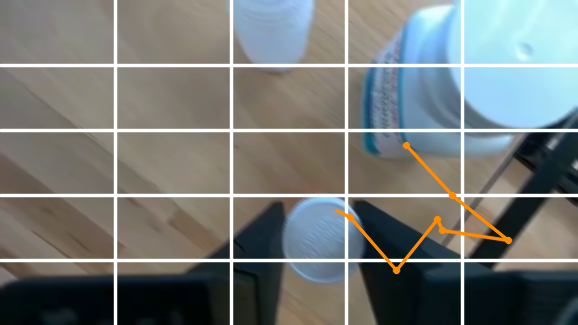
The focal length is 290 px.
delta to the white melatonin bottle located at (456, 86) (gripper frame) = Right: 2.8 cm / up: 4.9 cm / back: 2.5 cm.
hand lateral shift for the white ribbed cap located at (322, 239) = Left: 0.2 cm.
